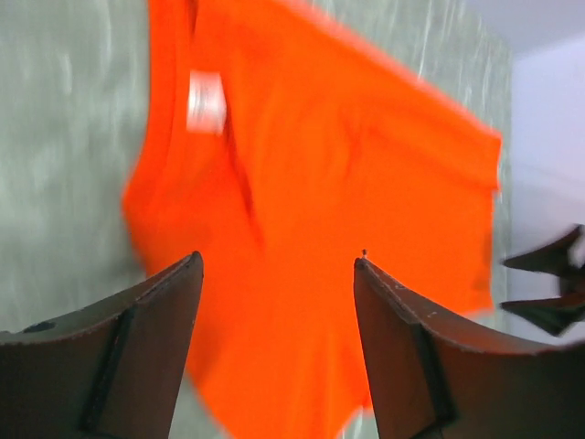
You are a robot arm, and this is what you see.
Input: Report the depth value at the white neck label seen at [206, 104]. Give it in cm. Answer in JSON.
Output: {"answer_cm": 26.2}
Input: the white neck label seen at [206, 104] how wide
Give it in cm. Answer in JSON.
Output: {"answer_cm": 2.9}
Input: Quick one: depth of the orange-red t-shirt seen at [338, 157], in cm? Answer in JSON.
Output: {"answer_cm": 36.2}
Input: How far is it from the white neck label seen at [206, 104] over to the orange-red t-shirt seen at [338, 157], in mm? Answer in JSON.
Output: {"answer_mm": 151}
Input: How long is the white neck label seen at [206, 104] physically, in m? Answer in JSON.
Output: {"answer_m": 0.045}
